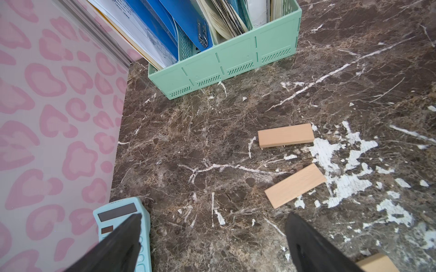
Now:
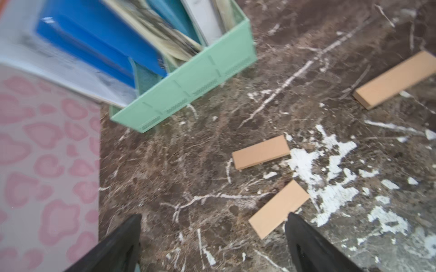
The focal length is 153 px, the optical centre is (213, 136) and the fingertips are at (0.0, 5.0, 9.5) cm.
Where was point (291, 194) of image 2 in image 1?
[309, 175]
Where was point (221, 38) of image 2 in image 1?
[272, 22]
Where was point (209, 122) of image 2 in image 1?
[238, 101]
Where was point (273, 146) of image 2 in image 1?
[300, 132]
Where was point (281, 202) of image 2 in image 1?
[297, 181]
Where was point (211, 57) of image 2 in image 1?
[256, 39]
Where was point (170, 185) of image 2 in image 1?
[190, 150]
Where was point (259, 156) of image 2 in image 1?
[284, 138]
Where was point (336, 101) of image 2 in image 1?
[365, 104]
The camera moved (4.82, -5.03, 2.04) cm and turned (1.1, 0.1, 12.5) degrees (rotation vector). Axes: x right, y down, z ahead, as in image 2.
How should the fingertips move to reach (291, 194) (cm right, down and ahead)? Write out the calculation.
Match in image 1: (309, 175)
Lens distortion: small
Without the rotation = (309, 175) rotated by (-1.1, -0.1, -12.5) degrees = (315, 156)
Disparity in y = 156 − 194 = -38 px
Pixels from centre = 156 − 136 = 20 px
Depth = (focal length × move down − pixels from centre × move ahead) / disparity = (153 × (-5.03) − 20 × 2.04) / (-38) = (-769.59 − 40.8) / (-38) = -810.39 / (-38) = 21.3 cm
Right of the camera ≈ 10.9 cm
Down from the camera ≈ 7.7 cm
Offset = (right, down, depth) − fingertips = (10.9, 7.7, 21.3) − (0.0, 5.0, 9.5) = (10.9, 2.7, 11.8) cm
Would closing now pinch that exact spot? no
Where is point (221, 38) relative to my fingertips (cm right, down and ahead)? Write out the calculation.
Match in image 1: (272, 22)
Lens distortion: small, but non-square pixels can throw off triangulation
Estimated depth ≈ 25.4 cm
Right of the camera ≈ 1.3 cm
Down from the camera ≈ -15.2 cm
Offset = (right, down, depth) − fingertips = (1.3, -15.2, 25.4) − (0.0, 5.0, 9.5) = (1.3, -20.2, 15.9) cm
Would closing now pinch that exact spot? no
